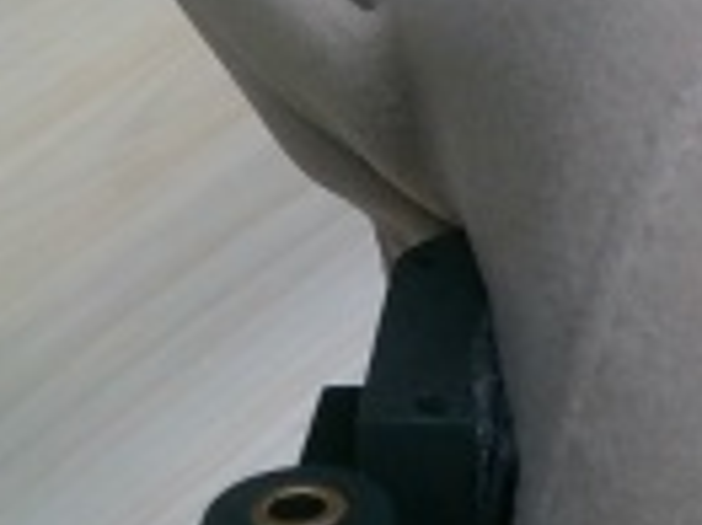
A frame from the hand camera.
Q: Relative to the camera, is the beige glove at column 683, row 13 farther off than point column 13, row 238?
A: no
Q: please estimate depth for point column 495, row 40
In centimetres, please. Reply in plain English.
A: Measured from the camera, point column 495, row 40 is 8.9 centimetres away.
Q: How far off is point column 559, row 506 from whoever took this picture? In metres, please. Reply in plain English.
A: Point column 559, row 506 is at a depth of 0.078 metres.
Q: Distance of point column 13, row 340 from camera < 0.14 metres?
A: no
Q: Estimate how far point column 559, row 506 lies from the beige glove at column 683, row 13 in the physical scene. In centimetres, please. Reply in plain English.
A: The distance of the beige glove at column 683, row 13 from point column 559, row 506 is about 3.6 centimetres.
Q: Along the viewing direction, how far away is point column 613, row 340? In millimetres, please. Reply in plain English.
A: Along the camera's viewing axis, point column 613, row 340 is 78 millimetres out.
